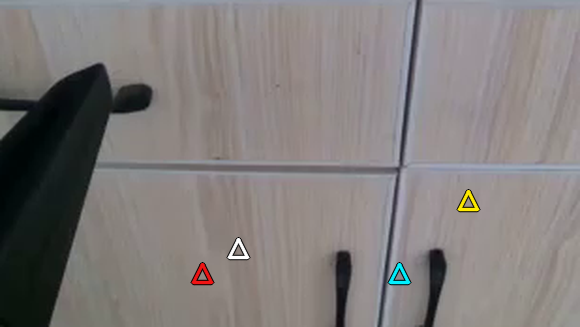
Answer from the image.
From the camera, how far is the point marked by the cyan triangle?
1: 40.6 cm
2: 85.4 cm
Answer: 1
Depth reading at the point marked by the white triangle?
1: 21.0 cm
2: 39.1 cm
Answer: 2
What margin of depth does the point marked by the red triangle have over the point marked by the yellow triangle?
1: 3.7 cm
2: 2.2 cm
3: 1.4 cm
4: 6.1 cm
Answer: 4
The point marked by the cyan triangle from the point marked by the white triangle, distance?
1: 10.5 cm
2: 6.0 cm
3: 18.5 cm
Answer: 1
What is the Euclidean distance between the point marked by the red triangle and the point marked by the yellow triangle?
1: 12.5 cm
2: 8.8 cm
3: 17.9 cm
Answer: 3
